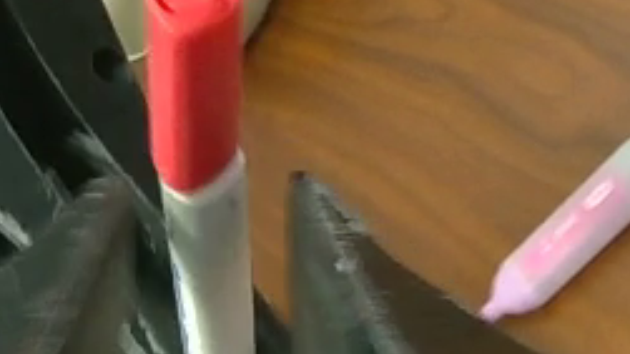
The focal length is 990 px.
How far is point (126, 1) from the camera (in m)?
0.671
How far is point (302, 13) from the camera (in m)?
0.584
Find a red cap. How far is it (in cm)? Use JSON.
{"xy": [189, 6], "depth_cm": 12.5}
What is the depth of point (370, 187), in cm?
49.7
